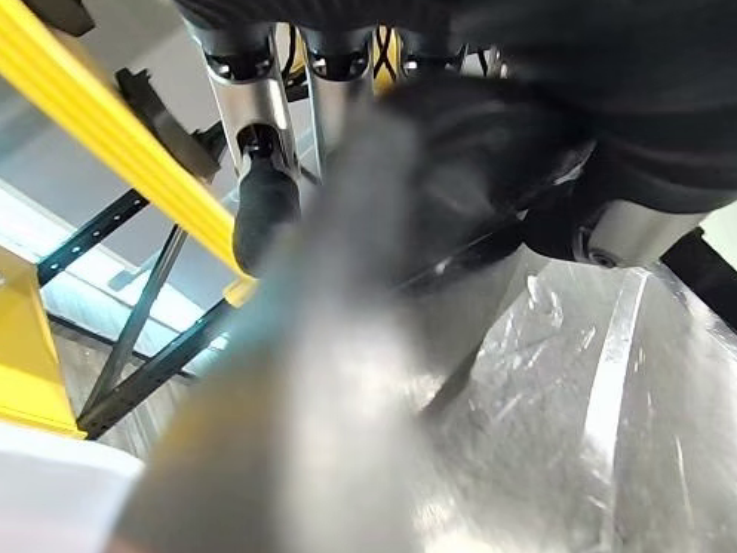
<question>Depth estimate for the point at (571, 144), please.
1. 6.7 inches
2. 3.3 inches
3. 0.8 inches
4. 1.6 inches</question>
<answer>2.</answer>
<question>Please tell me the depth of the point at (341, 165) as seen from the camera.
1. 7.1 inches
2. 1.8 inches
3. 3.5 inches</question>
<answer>3.</answer>
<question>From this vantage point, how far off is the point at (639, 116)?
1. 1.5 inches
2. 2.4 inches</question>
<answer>2.</answer>
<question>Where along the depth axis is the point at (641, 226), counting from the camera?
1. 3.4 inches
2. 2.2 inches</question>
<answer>1.</answer>
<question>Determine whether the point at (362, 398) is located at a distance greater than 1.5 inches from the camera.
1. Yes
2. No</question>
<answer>1.</answer>
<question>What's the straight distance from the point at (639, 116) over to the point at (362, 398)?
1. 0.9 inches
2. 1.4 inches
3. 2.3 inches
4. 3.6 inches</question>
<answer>3.</answer>
